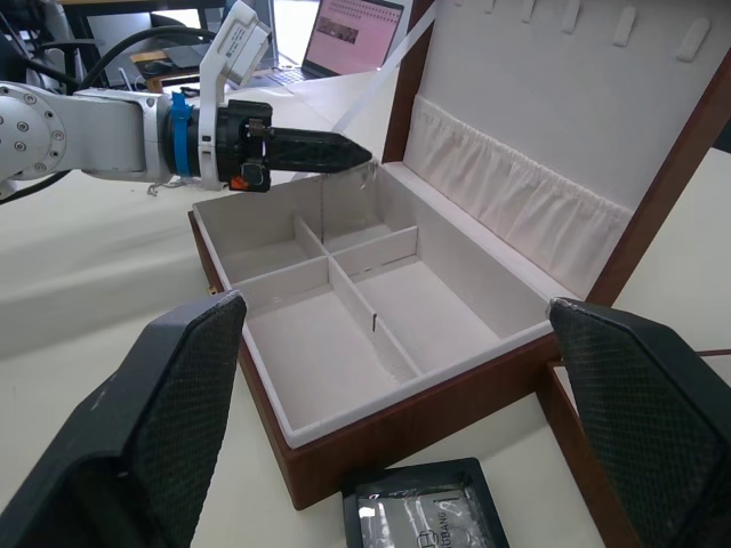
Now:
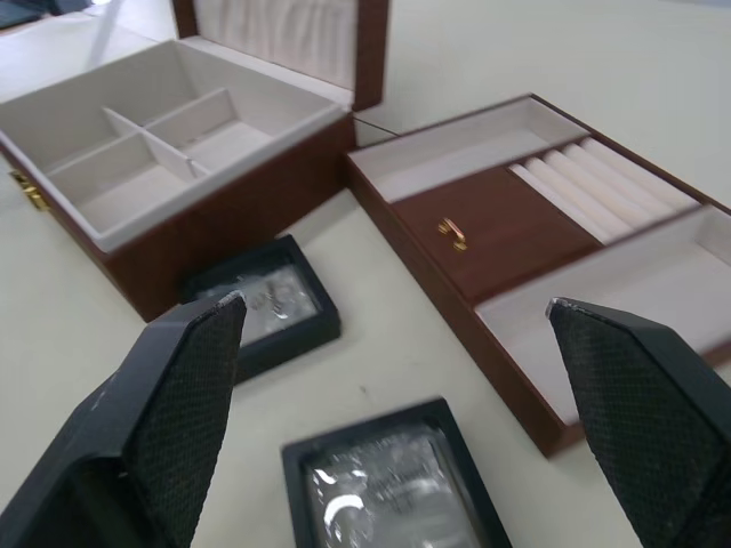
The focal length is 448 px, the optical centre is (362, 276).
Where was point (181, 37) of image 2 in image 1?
[384, 160]
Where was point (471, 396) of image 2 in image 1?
out of view
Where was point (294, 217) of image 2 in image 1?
[472, 419]
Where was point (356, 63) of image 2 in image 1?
[598, 282]
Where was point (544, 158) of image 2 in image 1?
out of view
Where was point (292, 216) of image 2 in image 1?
[472, 418]
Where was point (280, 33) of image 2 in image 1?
[500, 201]
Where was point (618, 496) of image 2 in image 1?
on the gripper
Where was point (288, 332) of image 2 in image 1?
out of view
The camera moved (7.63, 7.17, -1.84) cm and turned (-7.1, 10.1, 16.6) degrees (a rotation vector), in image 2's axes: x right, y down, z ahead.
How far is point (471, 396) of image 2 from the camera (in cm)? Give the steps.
In image 1: out of view, so can't triangulate
Depth ≈ 19.8 cm
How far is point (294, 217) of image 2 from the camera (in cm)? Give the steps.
In image 1: (472, 419)
Lens distortion: small
Corrected for the turn = (472, 419) rotated by (7.1, -10.1, -16.6) degrees = (416, 333)
Shift in x = 416 - 294 = 122 px
Pixels from centre = 416 - 362 = 54 px
Depth = (focal length · move right - pixels from centre · move ahead) / shift = (448 · 7.63 - 54 · (-1.84)) / 122 = (3418.24 - (-99.36)) / 122 = 3517.6 / 122 = 28.8 cm
